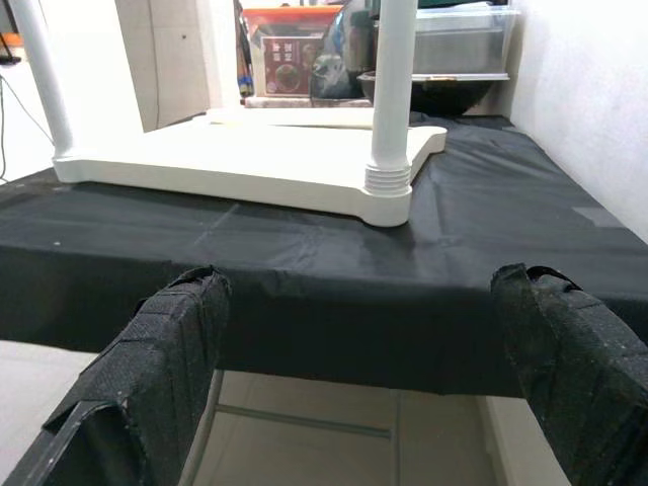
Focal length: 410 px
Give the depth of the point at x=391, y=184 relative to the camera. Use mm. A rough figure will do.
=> It's 411 mm away.
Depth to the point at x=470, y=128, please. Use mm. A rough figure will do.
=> That's 846 mm.
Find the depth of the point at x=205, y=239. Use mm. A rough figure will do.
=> The depth is 408 mm.
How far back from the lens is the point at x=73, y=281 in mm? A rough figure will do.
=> 387 mm, roughly.
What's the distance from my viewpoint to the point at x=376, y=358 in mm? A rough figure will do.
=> Maybe 339 mm.
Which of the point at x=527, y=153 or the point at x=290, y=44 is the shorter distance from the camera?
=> I'd say the point at x=527, y=153.
